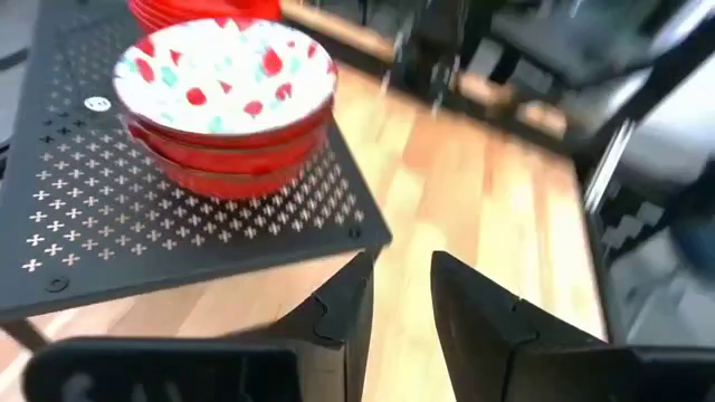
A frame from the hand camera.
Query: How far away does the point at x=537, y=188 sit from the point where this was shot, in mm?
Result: 703 mm from the camera.
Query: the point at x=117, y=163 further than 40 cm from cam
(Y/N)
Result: N
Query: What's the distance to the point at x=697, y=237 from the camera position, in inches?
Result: Approximately 35.0 in.
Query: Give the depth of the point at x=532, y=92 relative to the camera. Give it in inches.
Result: 32.2 in, roughly.
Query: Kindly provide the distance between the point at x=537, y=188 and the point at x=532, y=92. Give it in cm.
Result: Just about 25.6 cm.
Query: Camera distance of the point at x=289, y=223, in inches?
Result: I'd say 10.3 in.
